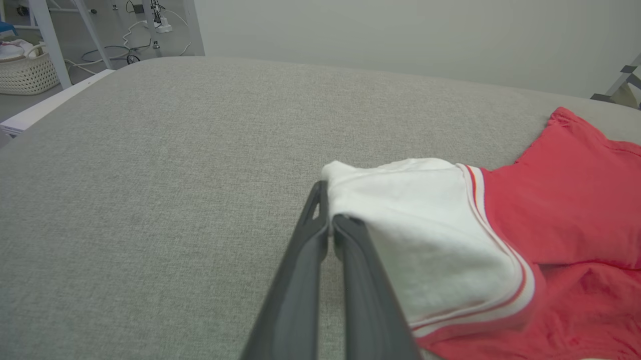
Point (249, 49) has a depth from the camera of 64.2 cm.
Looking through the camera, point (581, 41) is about 58.8 cm away.
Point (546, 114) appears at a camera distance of 34.9 cm.
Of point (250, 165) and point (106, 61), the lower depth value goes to point (250, 165).
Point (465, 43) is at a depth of 60.7 cm.
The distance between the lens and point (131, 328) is 13.6 cm.
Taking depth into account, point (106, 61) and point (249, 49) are 91.2 cm apart.
